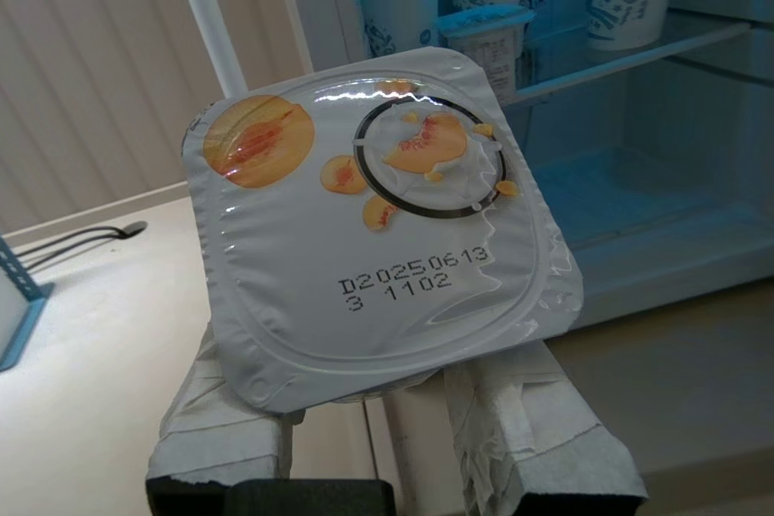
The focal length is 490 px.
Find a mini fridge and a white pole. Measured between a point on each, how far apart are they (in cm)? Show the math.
Mini fridge: pixel (656, 127), depth ≈ 50.8 cm
White pole: pixel (230, 69), depth ≈ 63.2 cm
Difference across the image ≈ 48.3 cm
Depth difference = 63.2 − 50.8 = 12.4 cm
Straight-line distance = √(difference across the image² + depth difference²) = √(48.3² + 12.4²) = 49.9 cm
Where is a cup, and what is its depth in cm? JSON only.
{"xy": [630, 27], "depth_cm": 38.8}
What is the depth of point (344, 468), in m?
0.398
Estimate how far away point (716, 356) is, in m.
0.392
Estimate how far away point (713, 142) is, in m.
0.442
